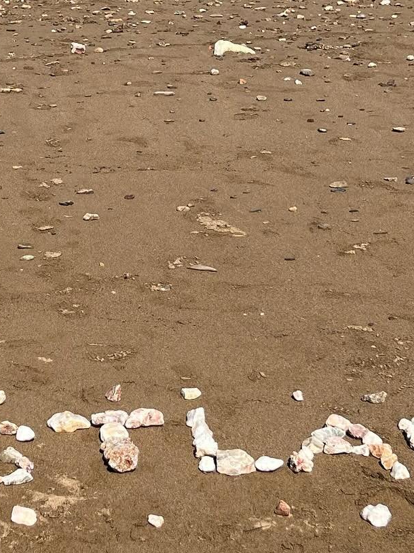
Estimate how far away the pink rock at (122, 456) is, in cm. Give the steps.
Edge pixels: (101, 450), (139, 450)
True span ≈ 15.6 cm
Apparent span = 139 − 101 = 38 px
Focal length ≈ 930 px
Depth = focal length × true span ÷ apparent span = 930 × 15.6 ÷ 38 = 381.8 cm
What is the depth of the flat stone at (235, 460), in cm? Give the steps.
Edge pixels: (215, 461), (254, 461)
True span ≈ 15.9 cm
Apparent span = 254 − 215 = 39 px
Depth = focal length × true span ÷ apparent span = 930 × 15.9 ÷ 39 = 379.2 cm
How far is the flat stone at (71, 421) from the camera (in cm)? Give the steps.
Edge pixels: (46, 421), (91, 423)
True span ≈ 19.1 cm
Apparent span = √((91 − 46)² + (423 − 421)²) = 45 px
Depth = focal length × true span ÷ apparent span = 930 × 19.1 ÷ 45 = 394.7 cm
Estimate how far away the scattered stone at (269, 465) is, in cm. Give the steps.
Edge pixels: (255, 461), (284, 465)
True span ≈ 11.9 cm
Apparent span = √((284 − 255)² + (465 − 461)²) = 29 px
Depth = focal length × true span ÷ apparent span = 930 × 11.9 ÷ 29 = 381.6 cm
